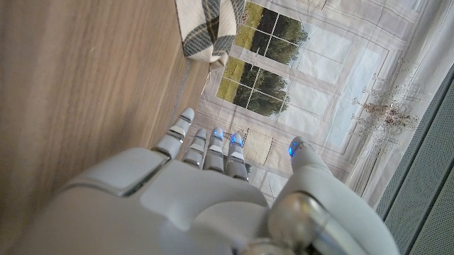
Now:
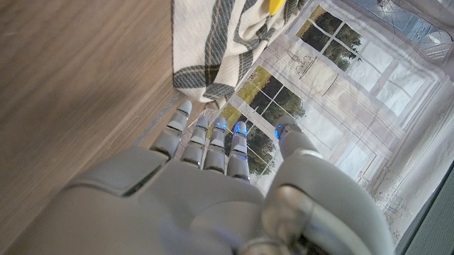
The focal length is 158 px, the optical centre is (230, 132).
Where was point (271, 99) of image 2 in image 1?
[270, 34]
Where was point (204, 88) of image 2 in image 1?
[212, 46]
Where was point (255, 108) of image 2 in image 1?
[256, 51]
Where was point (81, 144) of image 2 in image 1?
[142, 130]
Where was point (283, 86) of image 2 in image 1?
[278, 14]
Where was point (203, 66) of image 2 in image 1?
[205, 24]
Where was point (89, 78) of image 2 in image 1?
[135, 70]
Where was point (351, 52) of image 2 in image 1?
out of view
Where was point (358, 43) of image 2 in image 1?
out of view
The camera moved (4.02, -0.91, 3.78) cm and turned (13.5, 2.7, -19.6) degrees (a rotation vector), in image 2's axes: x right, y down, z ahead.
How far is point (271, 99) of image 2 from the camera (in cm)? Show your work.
In image 1: (270, 34)
Lens distortion: small, but non-square pixels can throw off triangulation
Depth by eye ≈ 61.7 cm
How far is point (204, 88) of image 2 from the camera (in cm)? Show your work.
In image 1: (212, 46)
Lens distortion: small, but non-square pixels can throw off triangulation
Depth by eye ≈ 30.1 cm
